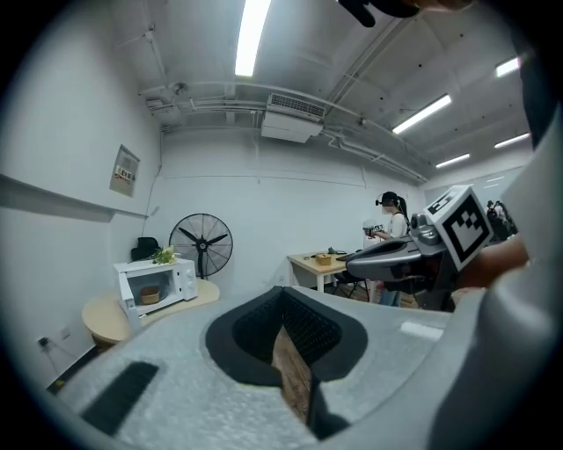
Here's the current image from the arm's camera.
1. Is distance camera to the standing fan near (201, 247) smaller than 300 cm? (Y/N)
Y
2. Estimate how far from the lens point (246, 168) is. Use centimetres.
221 cm
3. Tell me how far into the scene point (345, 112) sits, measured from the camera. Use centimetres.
202 cm
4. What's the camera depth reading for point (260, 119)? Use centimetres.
212 cm
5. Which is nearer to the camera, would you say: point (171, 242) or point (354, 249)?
point (171, 242)
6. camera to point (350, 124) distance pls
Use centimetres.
224 cm
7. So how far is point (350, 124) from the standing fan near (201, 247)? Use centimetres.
348 cm
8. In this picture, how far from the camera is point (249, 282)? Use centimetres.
205 cm
